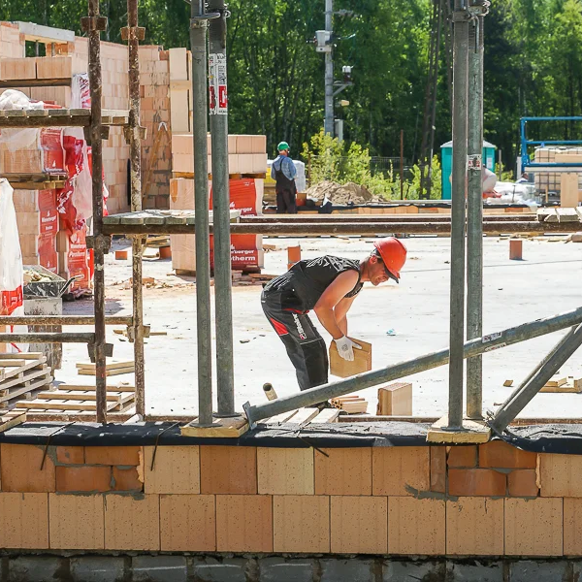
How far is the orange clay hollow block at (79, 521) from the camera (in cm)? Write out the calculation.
Edges: (76, 494), (76, 548)
Real size ≈ 24.7 cm
Size in pixels = 548 − 494 = 54 px
Focal length ≈ 2310 px
Distance = focal length × real size ÷ size in pixels = 2310 × 24.7 ÷ 54 = 1056.6 cm
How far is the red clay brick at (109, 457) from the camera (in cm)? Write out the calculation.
Edges: (84, 455), (140, 455)
Real size ≈ 25.8 cm
Size in pixels = 140 − 84 = 56 px
Distance = focal length × real size ÷ size in pixels = 2310 × 25.8 ÷ 56 = 1064.2 cm
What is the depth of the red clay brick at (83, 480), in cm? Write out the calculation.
Edges: (55, 479), (111, 478)
Real size ≈ 25.5 cm
Size in pixels = √((111 − 55)² + (479 − 478)²) = 56 px
Distance = focal length × real size ÷ size in pixels = 2310 × 25.5 ÷ 56 = 1051.9 cm
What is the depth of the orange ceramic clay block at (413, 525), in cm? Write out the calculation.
Edges: (414, 497), (414, 554)
Real size ≈ 25.2 cm
Size in pixels = 554 − 497 = 57 px
Distance = focal length × real size ÷ size in pixels = 2310 × 25.2 ÷ 57 = 1021.3 cm
